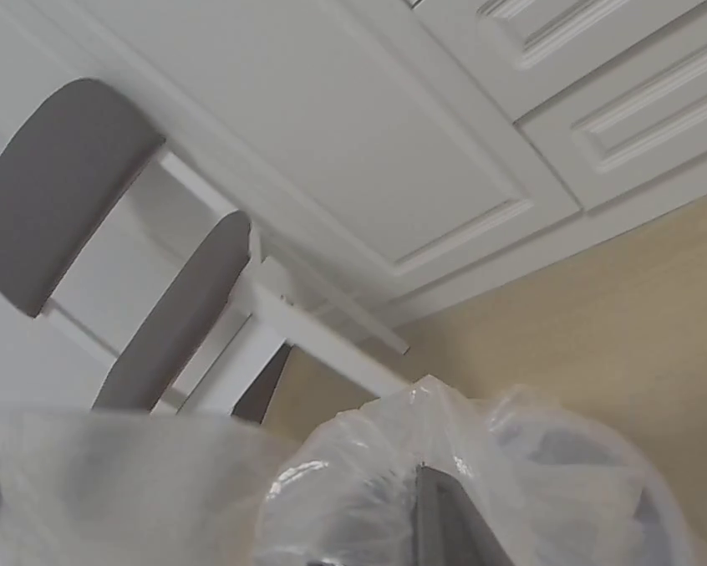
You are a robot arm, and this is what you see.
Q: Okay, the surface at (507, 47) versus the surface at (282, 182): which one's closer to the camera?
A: surface at (507, 47)
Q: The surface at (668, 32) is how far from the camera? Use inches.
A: 13.4
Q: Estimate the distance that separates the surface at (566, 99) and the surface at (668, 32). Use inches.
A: 5.5
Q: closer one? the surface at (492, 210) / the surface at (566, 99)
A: surface at (566, 99)
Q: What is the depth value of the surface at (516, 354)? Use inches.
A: 24.7
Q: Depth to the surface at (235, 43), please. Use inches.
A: 20.3
